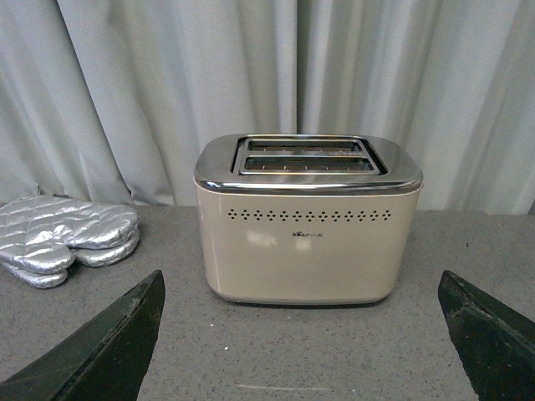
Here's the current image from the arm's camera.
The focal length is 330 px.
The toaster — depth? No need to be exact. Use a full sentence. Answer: The estimated depth of the toaster from the camera is 342 mm.
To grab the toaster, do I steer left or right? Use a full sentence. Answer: The lateral correction needed for the toaster is to the right.
